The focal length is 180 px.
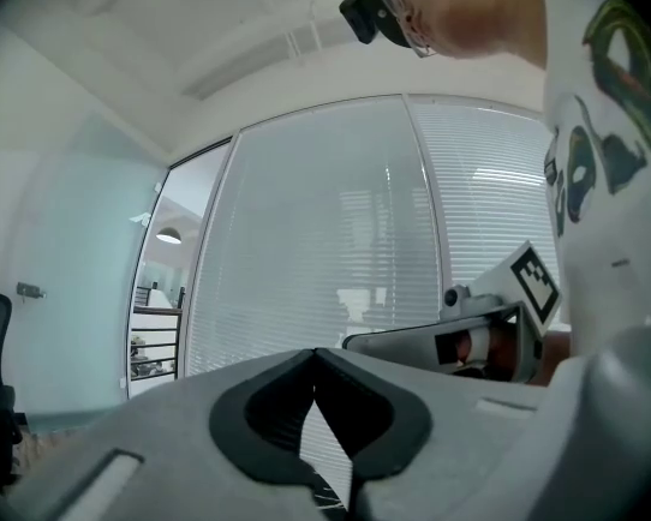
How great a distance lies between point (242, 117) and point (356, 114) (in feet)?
3.021

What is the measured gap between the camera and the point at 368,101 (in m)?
0.869

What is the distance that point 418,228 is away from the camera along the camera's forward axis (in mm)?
633

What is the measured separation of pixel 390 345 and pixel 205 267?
38.99 inches

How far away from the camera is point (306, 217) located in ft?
2.484

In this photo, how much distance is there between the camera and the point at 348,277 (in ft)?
2.134

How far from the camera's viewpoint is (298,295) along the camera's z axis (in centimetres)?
67.7

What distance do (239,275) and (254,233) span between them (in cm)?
20.8

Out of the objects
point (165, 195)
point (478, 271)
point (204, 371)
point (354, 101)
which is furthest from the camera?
point (165, 195)

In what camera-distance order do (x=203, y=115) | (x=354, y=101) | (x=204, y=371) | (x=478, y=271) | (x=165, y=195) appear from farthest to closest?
(x=165, y=195) > (x=203, y=115) > (x=354, y=101) > (x=204, y=371) > (x=478, y=271)

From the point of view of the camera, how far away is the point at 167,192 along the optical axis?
1.513 m

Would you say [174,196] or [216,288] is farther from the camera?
[174,196]

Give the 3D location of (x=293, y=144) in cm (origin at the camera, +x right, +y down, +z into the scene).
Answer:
(-17.1, -65.1, 90.6)

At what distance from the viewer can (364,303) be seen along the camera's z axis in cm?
61.4

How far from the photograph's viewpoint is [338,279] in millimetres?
658

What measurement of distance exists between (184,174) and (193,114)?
24.40 inches

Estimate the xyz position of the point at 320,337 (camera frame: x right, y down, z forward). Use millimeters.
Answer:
(-17, 277, 616)

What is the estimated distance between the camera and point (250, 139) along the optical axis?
1.037m

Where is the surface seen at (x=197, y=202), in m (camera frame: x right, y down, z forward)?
(-1.435, -0.670, 1.722)

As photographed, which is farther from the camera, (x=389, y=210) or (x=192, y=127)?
(x=192, y=127)

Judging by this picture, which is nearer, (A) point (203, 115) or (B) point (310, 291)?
(B) point (310, 291)

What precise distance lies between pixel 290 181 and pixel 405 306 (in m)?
0.744

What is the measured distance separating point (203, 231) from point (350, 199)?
815 mm
